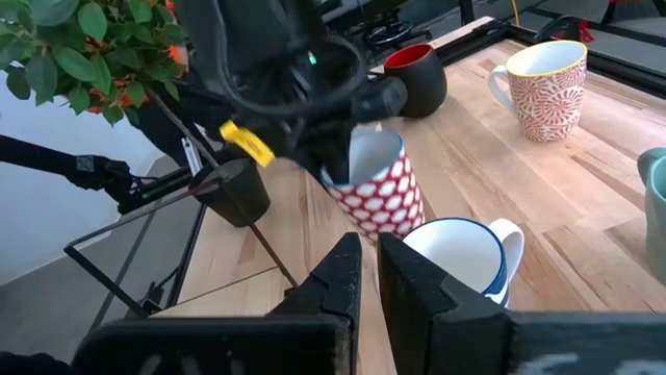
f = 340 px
Input: Dragging the mouse pointer from the handle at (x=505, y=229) to the green mug at (x=650, y=178) in this image, which way would it move, right or left?
Output: right
Input: If a strip of tape covers one side edge of the picture far enough to hide the handle but not the green mug at (x=650, y=178), which edge is it on: left or right?
Output: left
Input: If this photo were converted to a disparity image with closer points shown lighter, which would be darker, the handle or the red-and-white patterned mug at (x=554, y=118)?
Output: the red-and-white patterned mug
